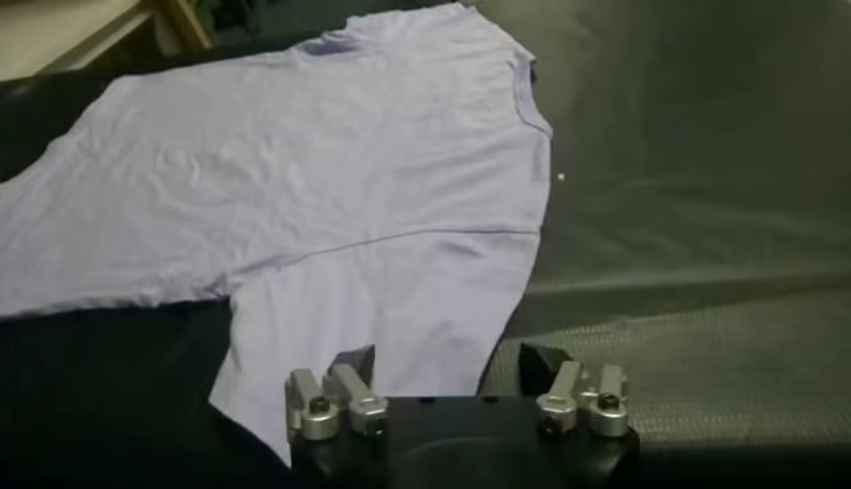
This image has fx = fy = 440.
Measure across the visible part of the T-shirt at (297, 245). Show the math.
True span ≈ 40.2 cm
Edges: (34, 314), (551, 180)
Span in the image = √((551 − 34)² + (314 − 180)²) = 534 px
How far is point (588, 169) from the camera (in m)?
0.332
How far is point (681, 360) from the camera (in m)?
0.222
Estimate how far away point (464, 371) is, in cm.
23.8
